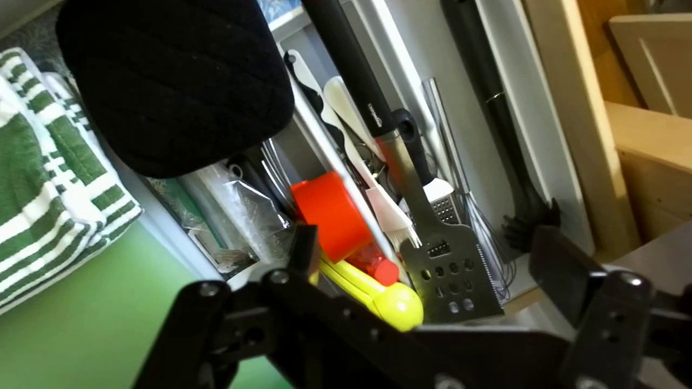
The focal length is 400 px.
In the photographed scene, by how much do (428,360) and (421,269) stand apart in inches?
16.15

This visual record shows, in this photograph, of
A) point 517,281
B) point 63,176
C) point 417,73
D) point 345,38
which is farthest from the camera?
point 517,281

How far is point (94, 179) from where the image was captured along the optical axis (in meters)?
0.318

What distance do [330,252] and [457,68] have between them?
0.757 ft

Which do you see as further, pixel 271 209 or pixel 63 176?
pixel 271 209

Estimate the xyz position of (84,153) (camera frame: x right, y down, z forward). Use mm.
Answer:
(-213, -34, 320)

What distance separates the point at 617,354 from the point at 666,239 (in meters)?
0.268

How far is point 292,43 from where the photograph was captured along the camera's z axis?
0.385 m

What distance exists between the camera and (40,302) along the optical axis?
0.407m

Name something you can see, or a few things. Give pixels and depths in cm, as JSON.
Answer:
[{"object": "spatula", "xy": [406, 175], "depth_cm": 41.6}]

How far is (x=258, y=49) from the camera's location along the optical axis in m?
0.327

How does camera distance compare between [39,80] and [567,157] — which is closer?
[39,80]

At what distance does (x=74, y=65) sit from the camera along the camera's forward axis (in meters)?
0.336

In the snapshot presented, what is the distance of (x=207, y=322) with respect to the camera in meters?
0.094

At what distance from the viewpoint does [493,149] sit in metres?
0.454

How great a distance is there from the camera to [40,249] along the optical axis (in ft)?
0.997

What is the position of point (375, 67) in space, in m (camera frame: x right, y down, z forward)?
(0.027, -0.127, 0.394)

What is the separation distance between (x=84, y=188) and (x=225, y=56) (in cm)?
15.2
